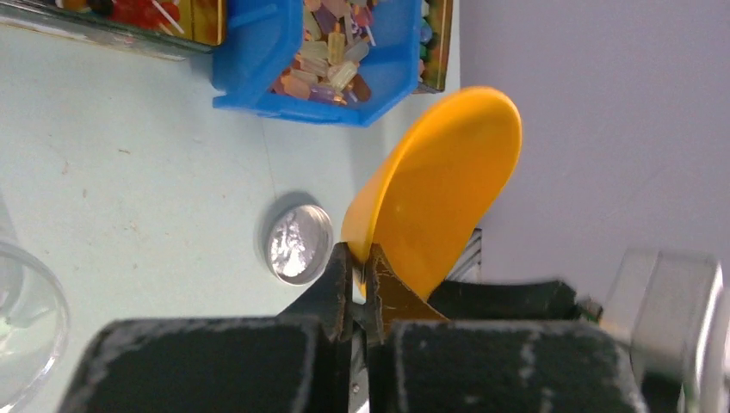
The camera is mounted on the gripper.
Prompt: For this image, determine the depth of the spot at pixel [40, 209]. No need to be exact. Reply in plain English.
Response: The distance from the camera to the spot at pixel [40, 209] is 228 mm.

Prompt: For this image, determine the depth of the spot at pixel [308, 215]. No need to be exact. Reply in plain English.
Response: The distance from the camera to the spot at pixel [308, 215] is 404 mm.

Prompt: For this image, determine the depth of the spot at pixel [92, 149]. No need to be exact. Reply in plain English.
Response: The distance from the camera to the spot at pixel [92, 149] is 246 mm.

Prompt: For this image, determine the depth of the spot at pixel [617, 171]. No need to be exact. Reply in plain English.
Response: The distance from the camera to the spot at pixel [617, 171] is 620 mm.

